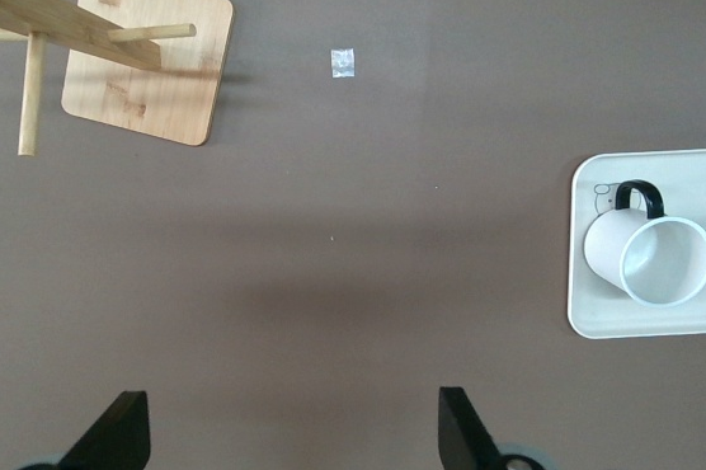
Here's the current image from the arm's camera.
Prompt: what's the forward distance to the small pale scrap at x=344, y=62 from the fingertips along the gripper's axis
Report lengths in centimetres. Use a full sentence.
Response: Along the gripper's pointing direction, the small pale scrap at x=344, y=62 lies ahead of the fingertips by 39.0 centimetres.

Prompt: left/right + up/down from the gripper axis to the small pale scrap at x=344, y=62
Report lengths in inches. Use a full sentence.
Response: To line the gripper up with the small pale scrap at x=344, y=62 in its own frame, it should move 1.1 inches right and 7.6 inches up.

